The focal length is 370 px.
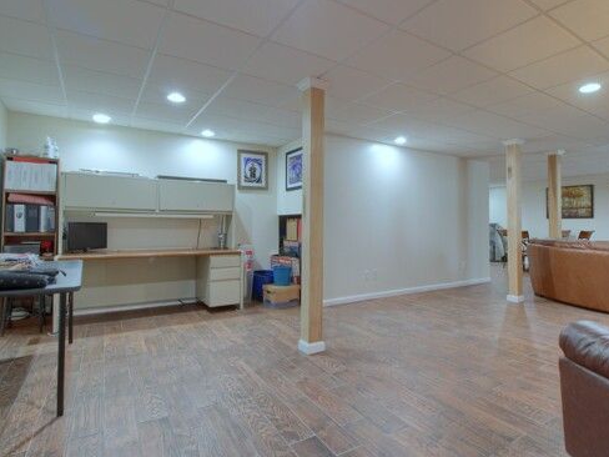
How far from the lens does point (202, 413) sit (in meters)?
2.26

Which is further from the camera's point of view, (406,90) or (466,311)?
(466,311)

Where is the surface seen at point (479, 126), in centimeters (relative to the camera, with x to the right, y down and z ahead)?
(226, -131, 453)

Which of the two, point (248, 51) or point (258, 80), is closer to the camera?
point (248, 51)

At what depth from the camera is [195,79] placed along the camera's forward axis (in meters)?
3.31

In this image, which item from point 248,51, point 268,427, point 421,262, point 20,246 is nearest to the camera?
point 268,427

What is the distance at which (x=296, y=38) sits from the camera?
2.53m

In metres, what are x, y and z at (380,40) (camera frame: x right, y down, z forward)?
(0.53, -1.31, 2.51)

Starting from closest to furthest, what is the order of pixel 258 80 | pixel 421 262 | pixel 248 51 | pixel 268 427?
pixel 268 427
pixel 248 51
pixel 258 80
pixel 421 262

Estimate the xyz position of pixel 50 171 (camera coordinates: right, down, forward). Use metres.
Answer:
(-2.77, -0.63, 4.24)

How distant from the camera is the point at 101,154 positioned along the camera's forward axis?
15.9ft

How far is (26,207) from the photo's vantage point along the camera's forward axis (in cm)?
412

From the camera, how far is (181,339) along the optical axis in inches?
147

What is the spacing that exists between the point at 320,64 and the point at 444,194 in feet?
13.8

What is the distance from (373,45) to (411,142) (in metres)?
3.18

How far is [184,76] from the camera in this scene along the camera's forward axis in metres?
3.26

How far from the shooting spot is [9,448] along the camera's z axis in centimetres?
197

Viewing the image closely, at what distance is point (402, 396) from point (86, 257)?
11.8 ft

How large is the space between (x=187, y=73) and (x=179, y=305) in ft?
10.6

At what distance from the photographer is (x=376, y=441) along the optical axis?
190 cm

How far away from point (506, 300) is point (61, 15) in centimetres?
581

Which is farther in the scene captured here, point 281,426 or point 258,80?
point 258,80

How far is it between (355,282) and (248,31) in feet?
12.2
